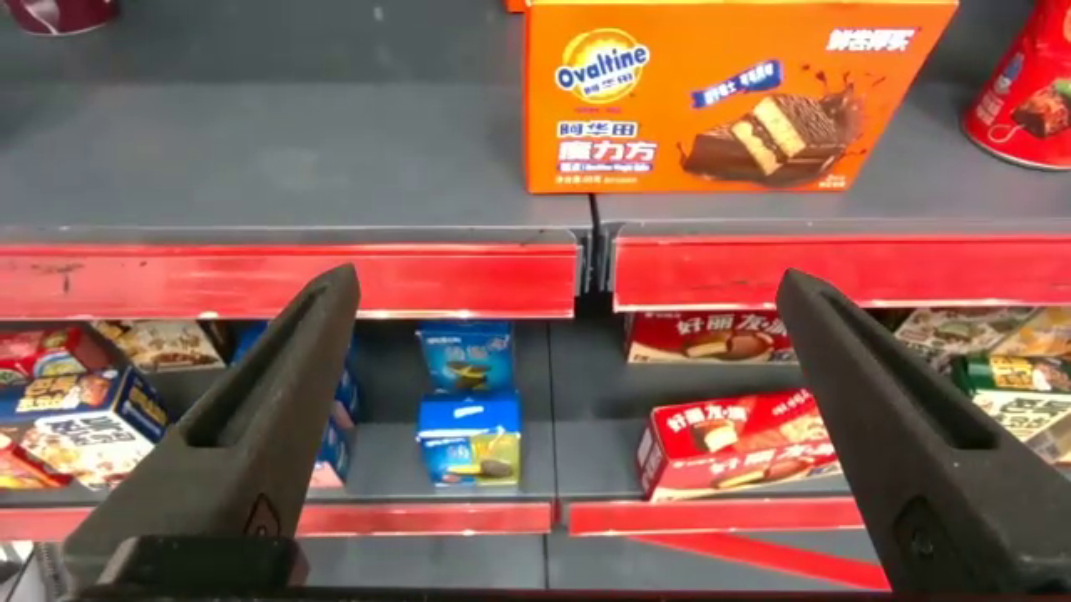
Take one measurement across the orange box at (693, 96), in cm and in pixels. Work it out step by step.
Actual size ≈ 17.4 cm
Edges: (526, 96), (902, 96)
Size in the image = 902 - 526 = 376 px
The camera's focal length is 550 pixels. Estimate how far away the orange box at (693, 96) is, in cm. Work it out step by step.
Depth = focal length * actual size / size in the image = 550 * 17.4 / 376 = 25.5 cm
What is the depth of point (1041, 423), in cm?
52.4
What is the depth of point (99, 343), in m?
0.602
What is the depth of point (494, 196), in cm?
30.9
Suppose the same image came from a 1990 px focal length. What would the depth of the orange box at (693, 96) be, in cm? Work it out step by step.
Depth = focal length * actual size / size in the image = 1990 * 17.4 / 376 = 92.1 cm
